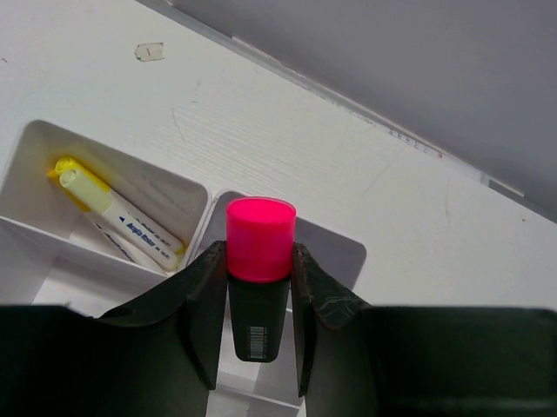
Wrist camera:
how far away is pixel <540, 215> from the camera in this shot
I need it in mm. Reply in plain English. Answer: It's about 477 millimetres away.
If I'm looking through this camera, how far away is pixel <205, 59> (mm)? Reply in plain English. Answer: About 363 millimetres from the camera.
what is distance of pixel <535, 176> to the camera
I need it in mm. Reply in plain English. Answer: Approximately 455 millimetres.
